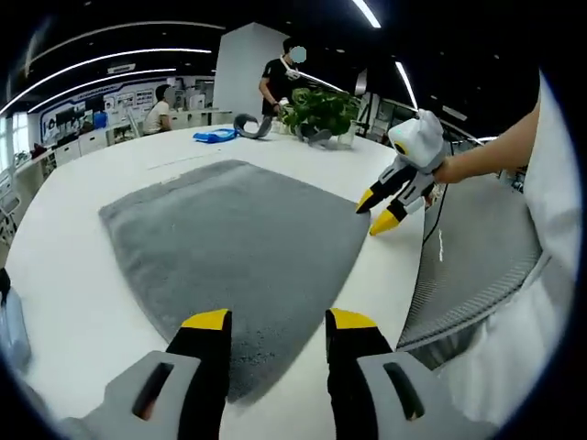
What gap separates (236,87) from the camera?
9.037 feet

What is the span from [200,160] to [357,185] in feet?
1.35

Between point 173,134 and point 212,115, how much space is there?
10.338 ft

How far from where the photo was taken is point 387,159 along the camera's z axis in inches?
36.37

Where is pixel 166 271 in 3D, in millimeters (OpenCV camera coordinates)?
(-123, 50, 170)

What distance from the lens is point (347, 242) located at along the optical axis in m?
0.26

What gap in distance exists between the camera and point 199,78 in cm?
428.2

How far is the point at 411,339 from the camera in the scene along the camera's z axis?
0.14m

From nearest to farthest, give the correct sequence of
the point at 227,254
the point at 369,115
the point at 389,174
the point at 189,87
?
the point at 227,254
the point at 389,174
the point at 369,115
the point at 189,87

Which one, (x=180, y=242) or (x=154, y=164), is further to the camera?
(x=154, y=164)

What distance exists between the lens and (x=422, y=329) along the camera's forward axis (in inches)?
5.31

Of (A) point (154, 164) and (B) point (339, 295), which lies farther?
(A) point (154, 164)

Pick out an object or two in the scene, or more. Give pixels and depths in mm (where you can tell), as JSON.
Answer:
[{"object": "potted plant", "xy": [321, 112], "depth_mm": 768}, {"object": "white table", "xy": [73, 275]}, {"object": "grey towel", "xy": [238, 239], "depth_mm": 231}]

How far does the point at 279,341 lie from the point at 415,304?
0.542 feet

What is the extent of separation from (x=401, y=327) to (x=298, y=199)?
259 mm

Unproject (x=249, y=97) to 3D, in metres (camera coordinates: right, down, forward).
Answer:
(-0.589, -2.071, 2.691)

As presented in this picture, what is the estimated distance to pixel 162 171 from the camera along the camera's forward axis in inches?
15.05

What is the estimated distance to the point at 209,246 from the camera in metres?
0.21
